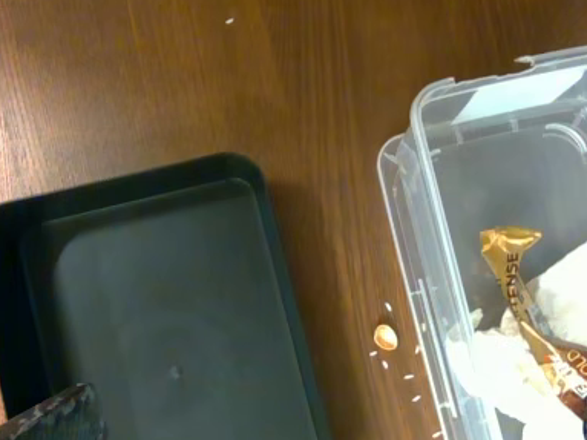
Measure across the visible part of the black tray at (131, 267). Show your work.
Actual span ≈ 19.1 cm
Opposite edges: (2, 393), (299, 325)
Span in the image = √((299 - 2)² + (393 - 325)²) = 305 px
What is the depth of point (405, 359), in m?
0.372
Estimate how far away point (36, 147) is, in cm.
35.4
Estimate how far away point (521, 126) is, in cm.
39.8
